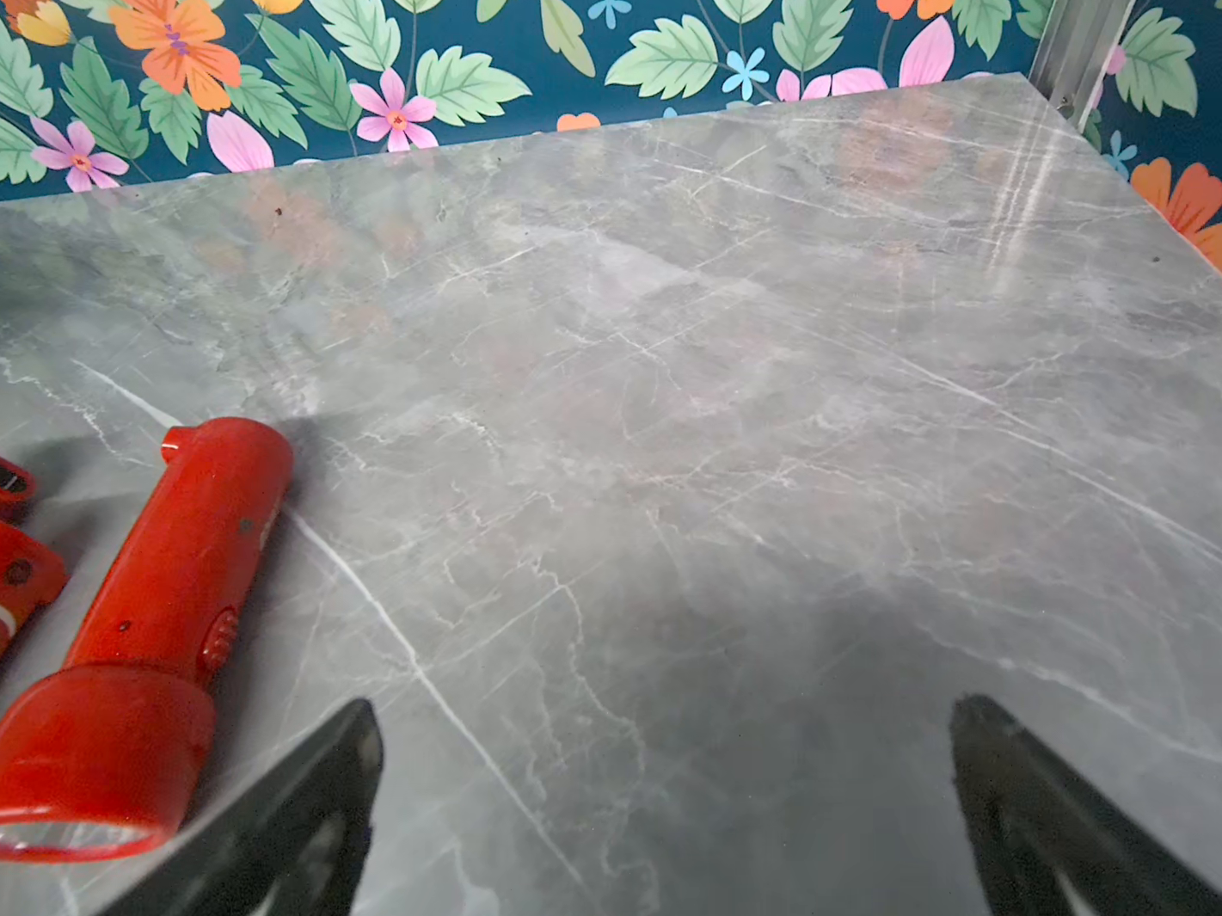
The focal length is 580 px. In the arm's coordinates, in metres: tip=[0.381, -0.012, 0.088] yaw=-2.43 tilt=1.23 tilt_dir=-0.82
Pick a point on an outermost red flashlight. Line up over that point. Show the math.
Outermost red flashlight: pixel (77, 788)
Going straight down, the gripper lands at: (687, 828)
Gap right in the image ~ -0.142 m
Gap up in the image ~ 0.002 m
Image right, in the arm's axes = (cos(yaw), sin(yaw)) = (cos(-2.43), sin(-2.43)) = (-0.757, -0.653)
Image up, in the arm's axes = (-sin(yaw), cos(yaw)) = (0.653, -0.757)
Move = gap right * image right + gap up * image up = -0.142 * (-0.757, -0.653) + 0.002 * (0.653, -0.757) = (0.109, 0.091) m
Goal = tip + move = (0.381, -0.012) + (0.109, 0.091) = (0.490, 0.079) m
Length of the move = sqrt(0.109**2 + 0.091**2) = 0.142 m
Lined up before moving (within 0.02 m)? 0.142 >= 0.02, so no
